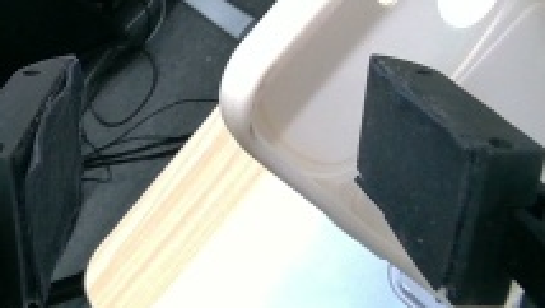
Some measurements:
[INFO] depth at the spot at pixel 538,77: 16.0 cm
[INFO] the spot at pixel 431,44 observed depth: 13.4 cm
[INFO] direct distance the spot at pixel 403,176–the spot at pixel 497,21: 7.0 cm
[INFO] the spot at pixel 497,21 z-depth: 14.2 cm
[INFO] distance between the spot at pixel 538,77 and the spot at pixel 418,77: 8.3 cm
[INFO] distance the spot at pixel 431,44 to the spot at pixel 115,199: 134.6 cm
